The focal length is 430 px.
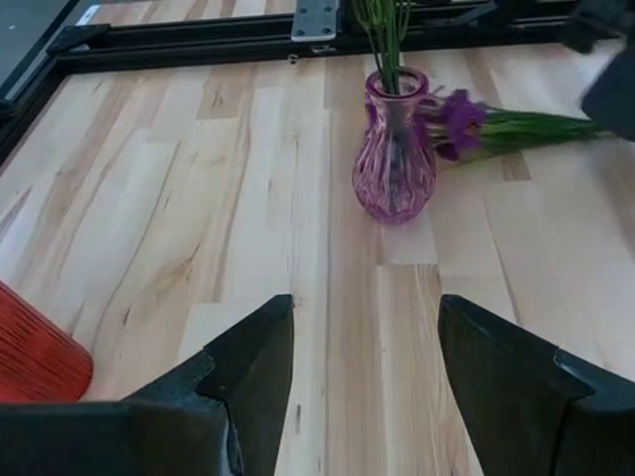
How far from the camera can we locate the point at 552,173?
1.133 ft

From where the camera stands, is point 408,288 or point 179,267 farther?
point 179,267

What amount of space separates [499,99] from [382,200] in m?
0.205

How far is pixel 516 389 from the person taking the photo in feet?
0.229

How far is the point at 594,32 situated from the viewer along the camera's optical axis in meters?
0.323

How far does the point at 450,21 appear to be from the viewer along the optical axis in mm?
470

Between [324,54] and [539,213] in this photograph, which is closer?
[539,213]

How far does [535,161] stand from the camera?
35.6 centimetres

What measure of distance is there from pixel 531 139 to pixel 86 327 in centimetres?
38.2

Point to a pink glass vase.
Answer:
(396, 151)

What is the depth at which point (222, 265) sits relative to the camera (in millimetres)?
321

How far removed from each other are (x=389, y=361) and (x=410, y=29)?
38.3 cm

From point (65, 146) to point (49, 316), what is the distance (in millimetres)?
203

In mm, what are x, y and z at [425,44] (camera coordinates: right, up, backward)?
(121, 217, -478)

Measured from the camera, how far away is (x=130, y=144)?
1.388 feet

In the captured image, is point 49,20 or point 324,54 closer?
point 324,54

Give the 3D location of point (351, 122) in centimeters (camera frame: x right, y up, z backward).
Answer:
(3.3, 11.1, -41.3)

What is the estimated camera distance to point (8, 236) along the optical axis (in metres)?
0.362
